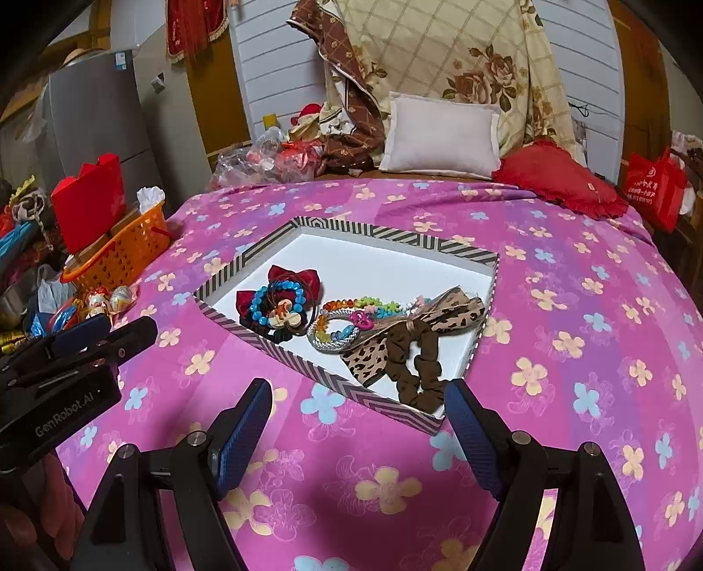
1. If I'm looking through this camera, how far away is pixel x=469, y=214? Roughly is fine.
Close to 45 centimetres.
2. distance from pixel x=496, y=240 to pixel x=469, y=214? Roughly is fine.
It's about 10 centimetres.
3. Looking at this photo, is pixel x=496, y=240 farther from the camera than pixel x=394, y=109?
no
